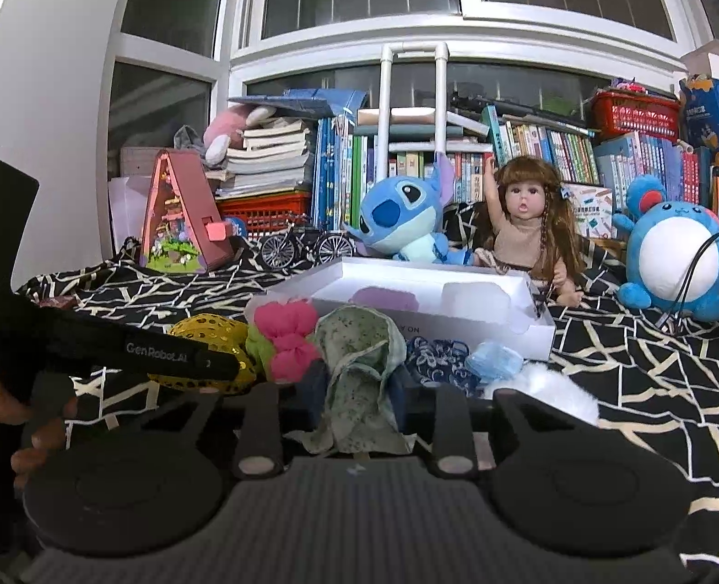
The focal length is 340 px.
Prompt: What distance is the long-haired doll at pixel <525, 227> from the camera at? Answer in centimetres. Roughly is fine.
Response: 48 cm

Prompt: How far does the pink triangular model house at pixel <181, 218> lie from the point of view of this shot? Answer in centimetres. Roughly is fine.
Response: 58 cm

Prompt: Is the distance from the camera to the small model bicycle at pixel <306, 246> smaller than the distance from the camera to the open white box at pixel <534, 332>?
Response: no

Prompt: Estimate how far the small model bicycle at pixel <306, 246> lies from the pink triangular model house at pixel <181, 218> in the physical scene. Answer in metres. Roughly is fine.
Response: 0.25 m

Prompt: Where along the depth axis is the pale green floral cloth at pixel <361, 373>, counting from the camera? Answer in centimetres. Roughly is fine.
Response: 12 cm

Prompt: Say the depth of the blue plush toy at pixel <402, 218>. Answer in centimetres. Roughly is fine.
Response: 51 cm

